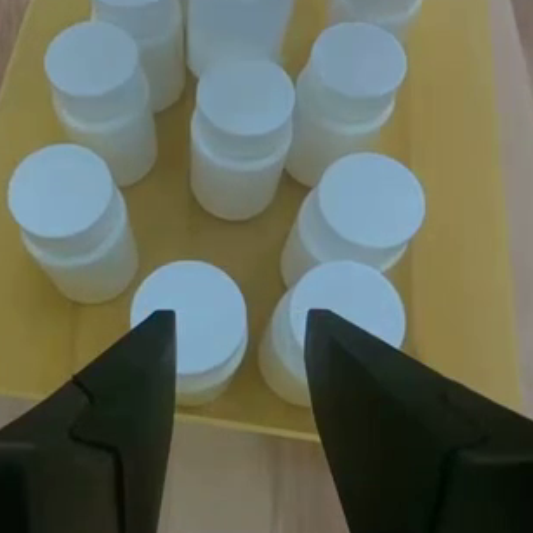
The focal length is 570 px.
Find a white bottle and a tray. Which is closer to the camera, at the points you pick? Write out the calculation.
White bottle: pixel (68, 207), depth ≈ 18.8 cm
Tray: pixel (434, 134), depth ≈ 27.5 cm
Comparison: 18.8 < 27.5
Closer: white bottle
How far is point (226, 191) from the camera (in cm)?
23.5
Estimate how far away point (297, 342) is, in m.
0.171
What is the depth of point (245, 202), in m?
0.243
